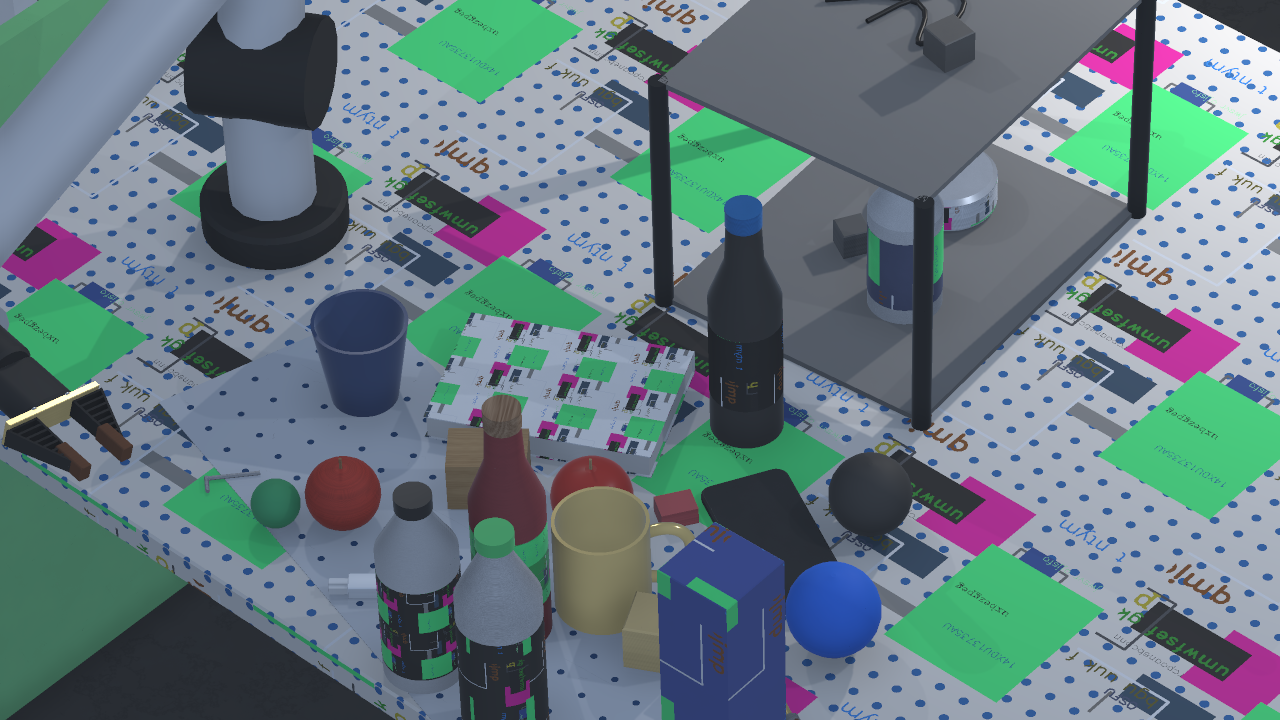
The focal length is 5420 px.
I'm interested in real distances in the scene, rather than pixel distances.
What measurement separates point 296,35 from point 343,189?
0.19m

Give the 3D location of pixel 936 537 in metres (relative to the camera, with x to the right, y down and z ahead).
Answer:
(0.235, 0.140, 4.292)

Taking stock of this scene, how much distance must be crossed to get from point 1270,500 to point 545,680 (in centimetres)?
62.7

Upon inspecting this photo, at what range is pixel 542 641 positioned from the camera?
406.5 centimetres

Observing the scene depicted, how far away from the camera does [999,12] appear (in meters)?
4.40

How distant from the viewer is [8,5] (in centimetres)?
571.2

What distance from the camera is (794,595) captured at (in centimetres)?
416.6

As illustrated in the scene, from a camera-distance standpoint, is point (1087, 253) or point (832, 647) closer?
point (832, 647)

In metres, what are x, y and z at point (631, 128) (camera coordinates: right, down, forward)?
(-0.007, -0.199, 4.674)

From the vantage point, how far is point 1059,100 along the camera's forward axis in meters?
4.69

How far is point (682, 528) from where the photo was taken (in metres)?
4.20

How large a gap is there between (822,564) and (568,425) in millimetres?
293

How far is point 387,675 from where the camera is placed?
4.19m

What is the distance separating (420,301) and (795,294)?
0.31 metres

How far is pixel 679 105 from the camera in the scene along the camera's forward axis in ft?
15.40
